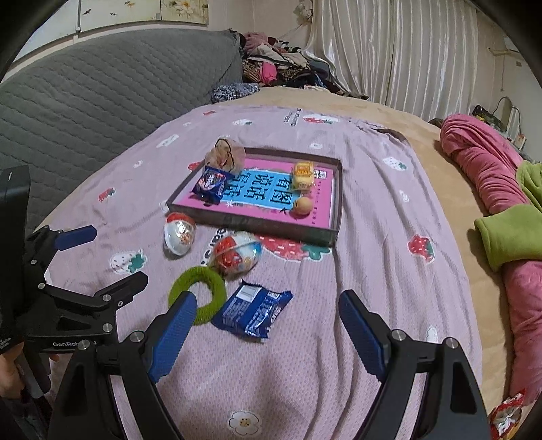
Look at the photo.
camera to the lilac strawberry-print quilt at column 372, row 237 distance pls 12.2 in
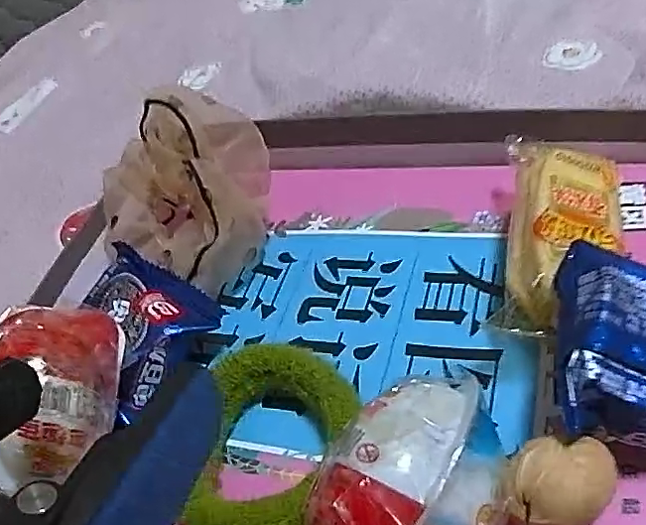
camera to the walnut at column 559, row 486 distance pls 5.9 in
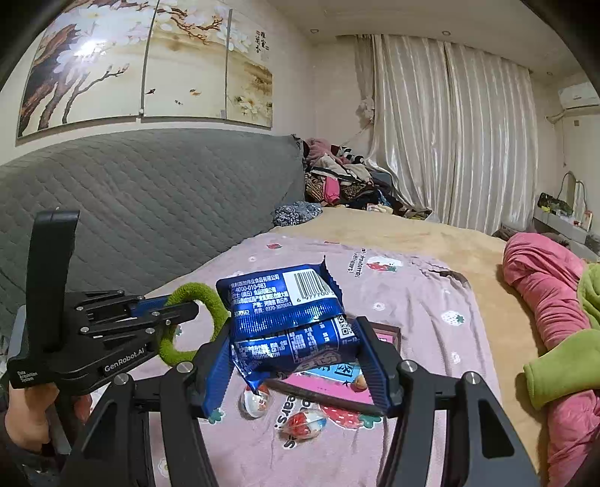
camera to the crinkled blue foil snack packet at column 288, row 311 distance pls 4.1 in
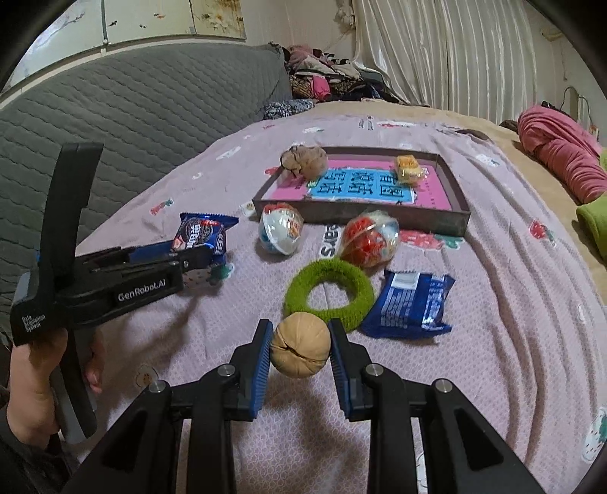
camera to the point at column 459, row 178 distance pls 13.4 in
